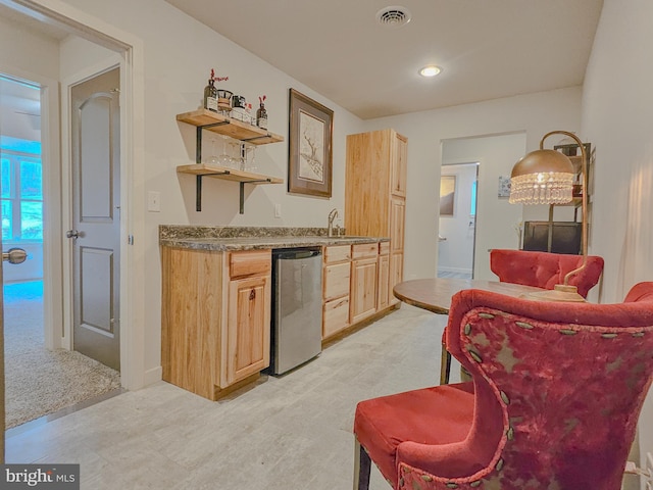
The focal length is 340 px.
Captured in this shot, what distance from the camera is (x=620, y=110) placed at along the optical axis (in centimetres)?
158

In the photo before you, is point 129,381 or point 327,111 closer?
point 129,381

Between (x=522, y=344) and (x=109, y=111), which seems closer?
(x=522, y=344)

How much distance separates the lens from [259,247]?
6.83ft

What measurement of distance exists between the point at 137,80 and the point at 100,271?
1327mm

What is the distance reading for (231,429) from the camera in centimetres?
171

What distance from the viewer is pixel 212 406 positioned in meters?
1.93

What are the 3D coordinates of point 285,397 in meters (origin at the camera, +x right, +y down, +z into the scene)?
(-0.25, 0.92, 2.05)

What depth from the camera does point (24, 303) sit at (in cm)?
422

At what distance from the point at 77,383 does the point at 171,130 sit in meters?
1.71

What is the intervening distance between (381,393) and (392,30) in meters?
2.48

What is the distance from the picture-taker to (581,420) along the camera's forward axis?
1.94 ft

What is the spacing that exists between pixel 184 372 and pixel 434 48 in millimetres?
2953

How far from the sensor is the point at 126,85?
2.00 metres

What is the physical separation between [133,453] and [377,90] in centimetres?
355

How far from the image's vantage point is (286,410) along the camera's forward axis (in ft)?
6.23

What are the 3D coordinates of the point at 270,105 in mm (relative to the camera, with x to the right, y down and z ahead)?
(-494, -1236, 3025)

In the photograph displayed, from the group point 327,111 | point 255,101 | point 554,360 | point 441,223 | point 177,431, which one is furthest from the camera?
point 441,223

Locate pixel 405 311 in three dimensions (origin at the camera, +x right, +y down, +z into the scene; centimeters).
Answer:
(97, 82, 417)

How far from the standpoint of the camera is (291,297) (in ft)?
7.72

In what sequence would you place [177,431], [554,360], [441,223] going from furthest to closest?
[441,223] > [177,431] > [554,360]

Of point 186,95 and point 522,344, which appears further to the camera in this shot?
point 186,95

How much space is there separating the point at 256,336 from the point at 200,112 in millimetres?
1435
